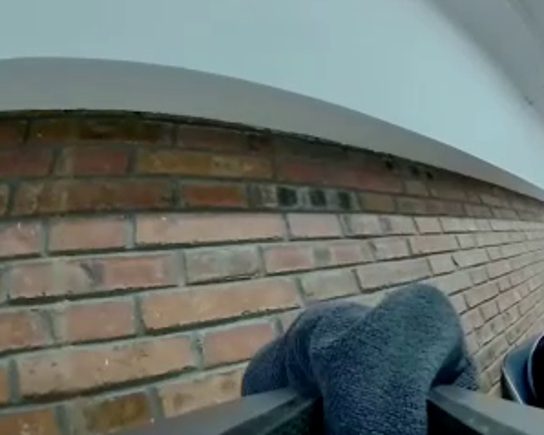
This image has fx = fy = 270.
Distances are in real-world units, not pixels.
The point at <232, 293> and the point at <130, 370> are 17 centimeters apart.
In this image, the depth of the point at <428, 134> is roughly 56 centimeters.
The point at <519, 222> lies at roughly 96 centimeters from the camera.
